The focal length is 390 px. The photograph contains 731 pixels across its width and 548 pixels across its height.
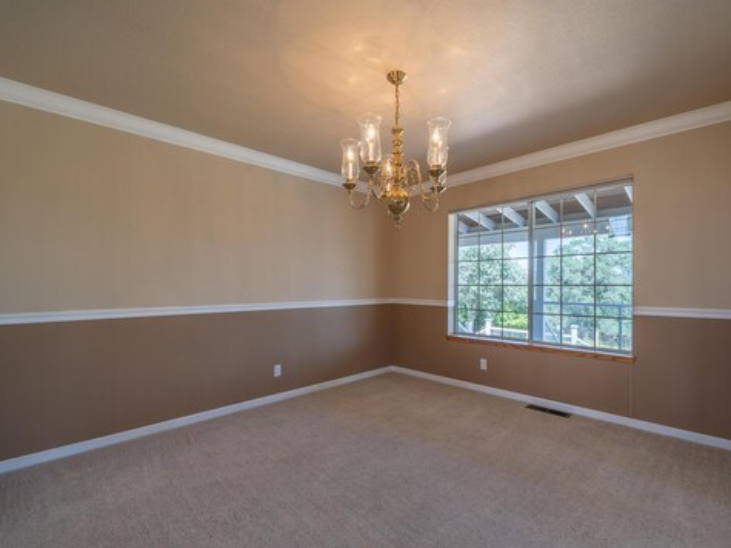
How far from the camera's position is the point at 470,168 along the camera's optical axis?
4.55 meters

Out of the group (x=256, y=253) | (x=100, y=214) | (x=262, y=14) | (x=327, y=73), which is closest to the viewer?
(x=262, y=14)

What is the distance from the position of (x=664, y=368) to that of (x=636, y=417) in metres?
0.50

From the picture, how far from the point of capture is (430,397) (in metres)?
4.22

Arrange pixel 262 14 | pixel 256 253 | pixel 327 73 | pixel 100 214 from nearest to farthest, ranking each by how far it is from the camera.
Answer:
pixel 262 14 → pixel 327 73 → pixel 100 214 → pixel 256 253

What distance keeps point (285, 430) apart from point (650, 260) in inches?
138

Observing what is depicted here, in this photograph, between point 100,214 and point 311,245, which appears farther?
point 311,245

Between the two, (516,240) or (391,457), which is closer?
(391,457)

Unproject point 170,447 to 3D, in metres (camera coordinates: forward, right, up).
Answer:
(3.14, -1.50, -1.36)

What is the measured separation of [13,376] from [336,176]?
11.2 feet

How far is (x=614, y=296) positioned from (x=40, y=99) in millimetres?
4887

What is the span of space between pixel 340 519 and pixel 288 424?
1.54m

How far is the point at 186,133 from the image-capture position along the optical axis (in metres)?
3.68

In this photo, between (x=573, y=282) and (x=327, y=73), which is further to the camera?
(x=573, y=282)

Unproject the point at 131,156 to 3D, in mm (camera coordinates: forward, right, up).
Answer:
(3429, -1903, 960)

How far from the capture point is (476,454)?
2.82 m

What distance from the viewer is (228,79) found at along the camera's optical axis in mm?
2750

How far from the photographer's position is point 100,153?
3280 millimetres

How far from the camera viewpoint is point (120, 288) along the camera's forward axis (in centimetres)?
334

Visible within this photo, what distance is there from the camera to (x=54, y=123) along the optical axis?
121 inches

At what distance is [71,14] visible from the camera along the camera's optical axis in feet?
7.20

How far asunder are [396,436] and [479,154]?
2.90 metres

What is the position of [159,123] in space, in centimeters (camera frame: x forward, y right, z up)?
(352, -173, 126)
